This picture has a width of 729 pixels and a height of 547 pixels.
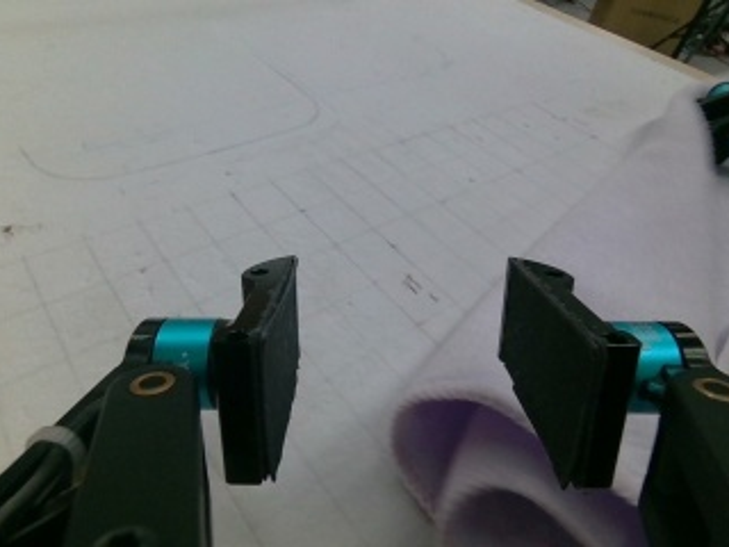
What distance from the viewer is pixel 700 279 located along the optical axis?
207 millimetres

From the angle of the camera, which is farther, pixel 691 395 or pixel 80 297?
pixel 80 297

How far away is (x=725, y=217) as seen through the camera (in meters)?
0.259

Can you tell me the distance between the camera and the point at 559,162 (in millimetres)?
272

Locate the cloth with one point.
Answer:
(486, 468)

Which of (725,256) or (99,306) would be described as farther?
(725,256)

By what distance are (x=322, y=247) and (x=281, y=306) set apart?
0.369 ft

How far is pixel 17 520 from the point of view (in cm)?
5.1

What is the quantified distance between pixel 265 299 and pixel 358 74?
0.268 metres

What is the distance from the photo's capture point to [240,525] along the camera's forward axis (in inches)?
4.62

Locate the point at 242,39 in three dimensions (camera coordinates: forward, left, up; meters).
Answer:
(0.325, 0.081, 0.155)

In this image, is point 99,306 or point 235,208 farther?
point 235,208

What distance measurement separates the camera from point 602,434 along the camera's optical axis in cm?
7.1

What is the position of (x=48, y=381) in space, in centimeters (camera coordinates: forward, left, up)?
(13.5, 8.8, -3.0)

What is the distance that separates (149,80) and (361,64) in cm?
13.3

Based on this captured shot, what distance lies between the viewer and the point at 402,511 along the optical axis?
12.7 centimetres

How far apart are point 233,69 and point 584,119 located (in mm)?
222

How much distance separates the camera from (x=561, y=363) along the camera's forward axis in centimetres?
7.8
